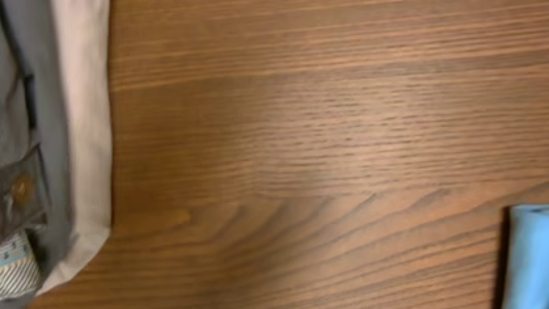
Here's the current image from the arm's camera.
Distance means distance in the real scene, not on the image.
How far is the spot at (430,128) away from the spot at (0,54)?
The vector from the spot at (430,128) to the spot at (0,54) has a length of 0.262 m.
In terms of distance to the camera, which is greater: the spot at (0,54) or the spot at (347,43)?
Comparing how far the spot at (0,54) and the spot at (347,43) are from the camera, the farther is the spot at (347,43).
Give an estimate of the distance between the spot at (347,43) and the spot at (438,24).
The segment joining the spot at (347,43) and the spot at (438,24) has a length of 0.065 m.
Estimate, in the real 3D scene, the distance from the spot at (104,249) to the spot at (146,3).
The vector from the spot at (104,249) to the spot at (146,3) has a length of 0.177 m.
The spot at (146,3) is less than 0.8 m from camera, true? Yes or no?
Yes
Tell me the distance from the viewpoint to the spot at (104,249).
Along the camera's viewing axis, the spot at (104,249) is 0.303 m out.
